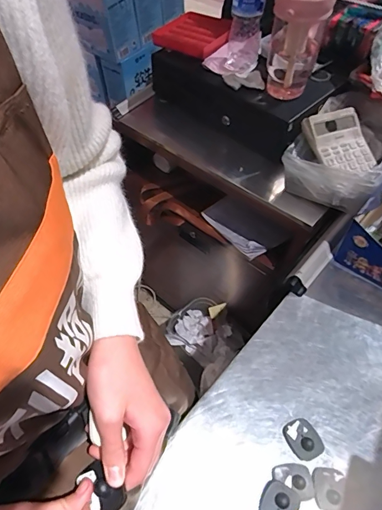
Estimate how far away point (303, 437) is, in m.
0.49
